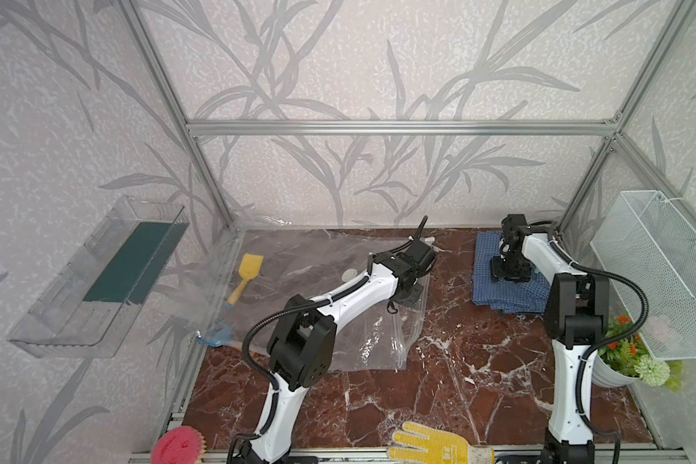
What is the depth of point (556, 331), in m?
0.632
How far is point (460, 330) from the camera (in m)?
0.980
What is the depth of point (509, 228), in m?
0.918
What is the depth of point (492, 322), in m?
0.992
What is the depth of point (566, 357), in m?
0.633
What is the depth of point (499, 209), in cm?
122.0
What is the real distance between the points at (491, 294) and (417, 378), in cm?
32.5
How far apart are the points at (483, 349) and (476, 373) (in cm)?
7.1
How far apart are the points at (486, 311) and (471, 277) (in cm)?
12.4
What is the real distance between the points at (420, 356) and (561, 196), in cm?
73.1
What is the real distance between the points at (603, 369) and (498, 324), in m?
0.269
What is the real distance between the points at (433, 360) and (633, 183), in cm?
72.0
